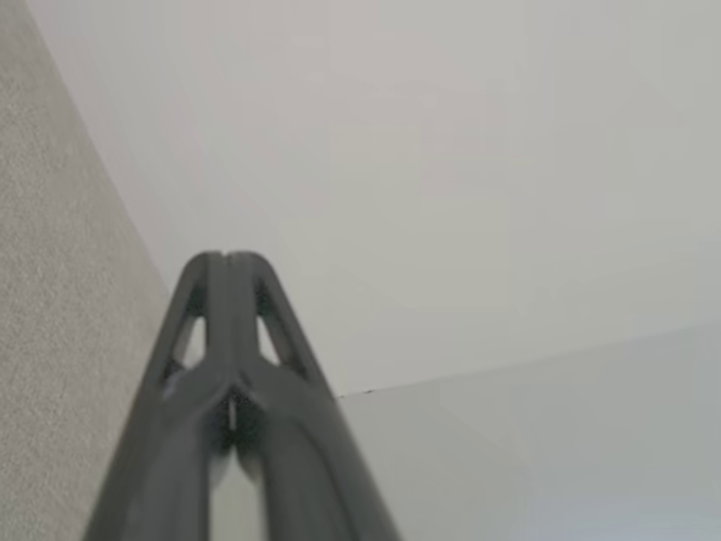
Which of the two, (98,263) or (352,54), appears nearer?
(98,263)

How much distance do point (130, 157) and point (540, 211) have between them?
41.3cm

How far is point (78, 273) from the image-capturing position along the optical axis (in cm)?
35.4

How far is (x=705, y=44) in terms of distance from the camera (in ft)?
2.06

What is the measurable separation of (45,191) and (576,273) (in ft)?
2.04

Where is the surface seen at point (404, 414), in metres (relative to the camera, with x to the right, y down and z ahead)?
(0.056, 0.185, 1.007)

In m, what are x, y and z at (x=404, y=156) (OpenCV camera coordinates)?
(0.044, -0.113, 0.701)

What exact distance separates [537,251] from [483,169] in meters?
0.13

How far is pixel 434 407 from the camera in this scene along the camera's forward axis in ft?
3.28

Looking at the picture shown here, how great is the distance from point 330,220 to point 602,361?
1.382ft

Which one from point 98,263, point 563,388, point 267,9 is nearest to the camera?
point 98,263

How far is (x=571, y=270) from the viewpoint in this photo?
2.690 feet

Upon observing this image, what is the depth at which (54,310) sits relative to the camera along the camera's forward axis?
31.5 cm

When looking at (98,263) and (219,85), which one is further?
(219,85)

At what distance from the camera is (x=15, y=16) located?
0.35 meters

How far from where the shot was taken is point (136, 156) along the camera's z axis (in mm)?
662

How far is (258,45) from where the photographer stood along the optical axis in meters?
0.60

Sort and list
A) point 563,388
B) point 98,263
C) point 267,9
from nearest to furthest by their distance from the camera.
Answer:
point 98,263
point 267,9
point 563,388

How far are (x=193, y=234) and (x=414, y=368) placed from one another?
0.34 meters

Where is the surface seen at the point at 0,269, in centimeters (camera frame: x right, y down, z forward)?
(-14.6, 0.1, 27.6)

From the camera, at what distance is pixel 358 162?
70.1cm

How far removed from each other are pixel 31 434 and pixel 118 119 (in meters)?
0.42
